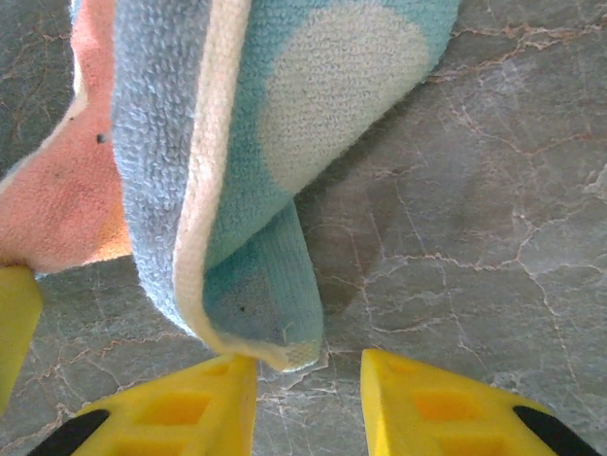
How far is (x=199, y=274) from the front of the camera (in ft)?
0.222

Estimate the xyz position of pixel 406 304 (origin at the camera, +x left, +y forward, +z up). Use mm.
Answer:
(-28, 104, -21)

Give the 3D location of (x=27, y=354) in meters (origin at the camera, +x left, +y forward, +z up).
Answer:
(0.104, 0.144, -0.048)

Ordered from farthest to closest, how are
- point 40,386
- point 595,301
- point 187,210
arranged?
point 40,386 → point 595,301 → point 187,210

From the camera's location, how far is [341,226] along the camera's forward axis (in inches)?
4.23

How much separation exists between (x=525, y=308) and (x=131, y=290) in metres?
0.120

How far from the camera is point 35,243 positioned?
4.10 inches

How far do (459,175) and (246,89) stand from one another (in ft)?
0.198

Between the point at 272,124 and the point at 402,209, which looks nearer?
the point at 272,124

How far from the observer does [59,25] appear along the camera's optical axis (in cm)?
12.9

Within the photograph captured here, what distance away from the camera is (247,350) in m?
0.089

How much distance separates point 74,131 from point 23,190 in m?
0.021

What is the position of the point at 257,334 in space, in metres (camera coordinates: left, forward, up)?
(0.011, 0.096, -0.027)

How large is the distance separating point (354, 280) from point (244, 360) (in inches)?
1.53

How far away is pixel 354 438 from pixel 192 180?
0.300 ft

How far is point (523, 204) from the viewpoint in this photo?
9.5cm

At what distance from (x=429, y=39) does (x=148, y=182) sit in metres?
0.066

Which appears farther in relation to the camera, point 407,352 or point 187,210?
point 407,352

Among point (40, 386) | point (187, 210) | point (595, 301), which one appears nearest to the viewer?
point (187, 210)

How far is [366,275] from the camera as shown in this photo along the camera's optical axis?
0.350ft

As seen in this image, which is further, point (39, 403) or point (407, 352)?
point (39, 403)

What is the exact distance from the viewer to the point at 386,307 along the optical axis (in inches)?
4.16

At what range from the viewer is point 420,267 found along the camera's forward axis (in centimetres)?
10.3
